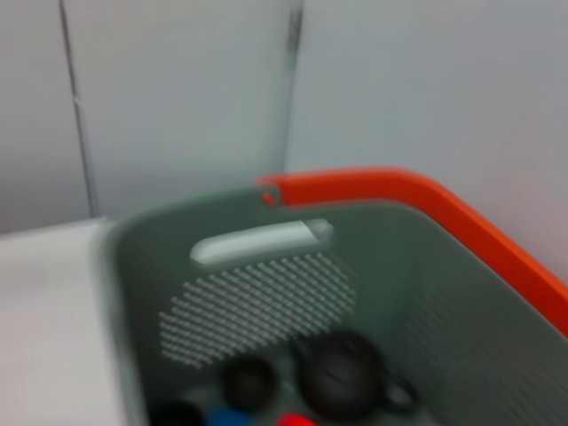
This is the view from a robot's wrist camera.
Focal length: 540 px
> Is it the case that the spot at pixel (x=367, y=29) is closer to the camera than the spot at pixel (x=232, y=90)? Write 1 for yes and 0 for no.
1
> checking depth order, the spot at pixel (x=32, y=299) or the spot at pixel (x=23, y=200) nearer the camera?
the spot at pixel (x=32, y=299)
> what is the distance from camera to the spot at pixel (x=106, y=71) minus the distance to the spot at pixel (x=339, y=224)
approx. 0.166 m
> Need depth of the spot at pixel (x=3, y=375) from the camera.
approx. 0.458 m
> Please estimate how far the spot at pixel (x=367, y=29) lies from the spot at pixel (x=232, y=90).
approx. 0.200 m
